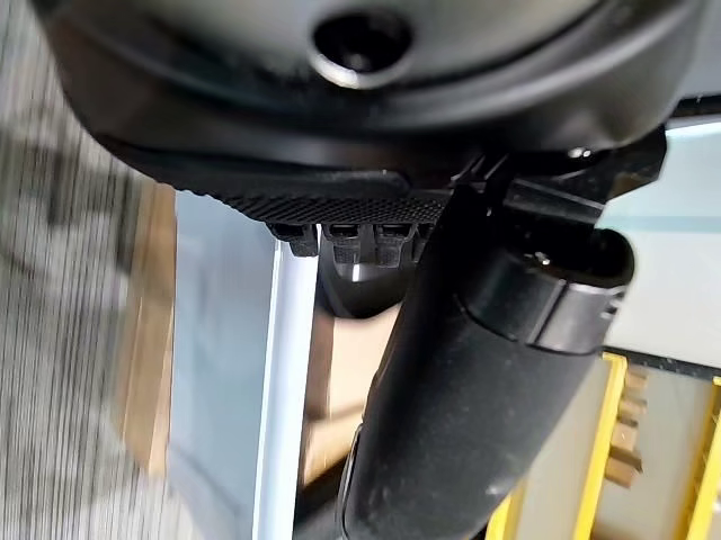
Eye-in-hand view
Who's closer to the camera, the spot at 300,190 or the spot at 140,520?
spot at 300,190
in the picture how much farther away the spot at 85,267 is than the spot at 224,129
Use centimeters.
46.3
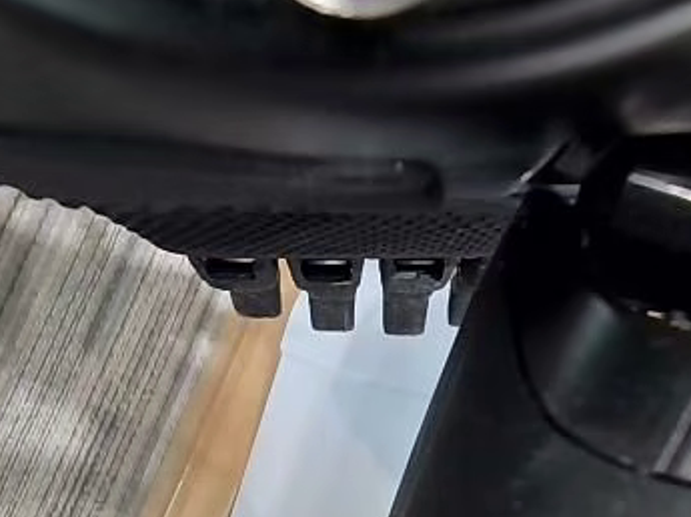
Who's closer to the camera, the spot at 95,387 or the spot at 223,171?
spot at 223,171
